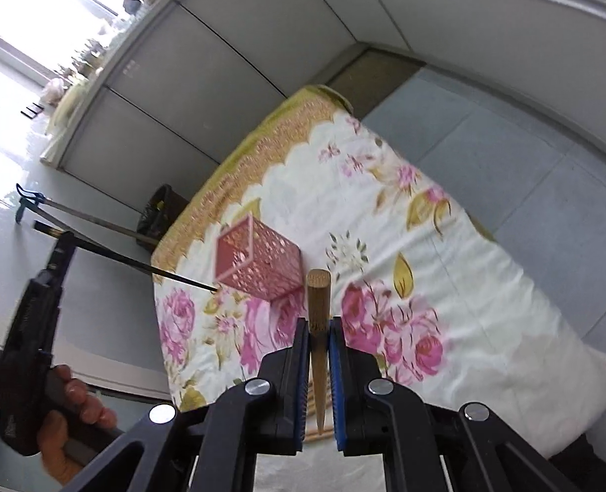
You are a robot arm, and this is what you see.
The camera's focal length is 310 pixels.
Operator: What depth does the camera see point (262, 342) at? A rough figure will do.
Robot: 42 centimetres
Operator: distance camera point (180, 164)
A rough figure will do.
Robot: 119 centimetres
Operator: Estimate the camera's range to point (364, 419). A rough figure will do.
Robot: 6 centimetres
